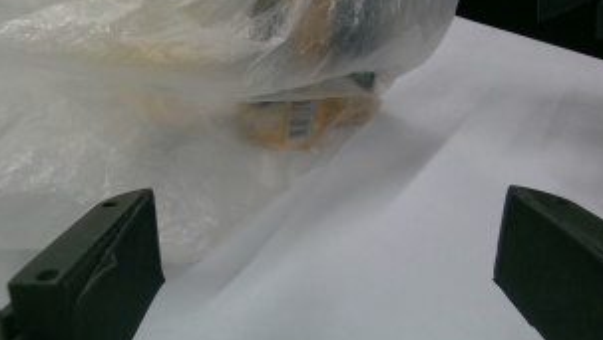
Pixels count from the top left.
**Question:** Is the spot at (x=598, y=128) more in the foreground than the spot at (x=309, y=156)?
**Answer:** nope

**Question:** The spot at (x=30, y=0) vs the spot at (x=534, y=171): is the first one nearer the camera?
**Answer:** yep

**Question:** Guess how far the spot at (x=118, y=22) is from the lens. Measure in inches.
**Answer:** 6.1

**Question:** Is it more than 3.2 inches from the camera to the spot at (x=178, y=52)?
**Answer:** yep

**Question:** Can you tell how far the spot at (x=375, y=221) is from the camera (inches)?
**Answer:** 9.7

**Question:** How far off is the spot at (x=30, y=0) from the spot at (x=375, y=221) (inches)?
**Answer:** 7.6

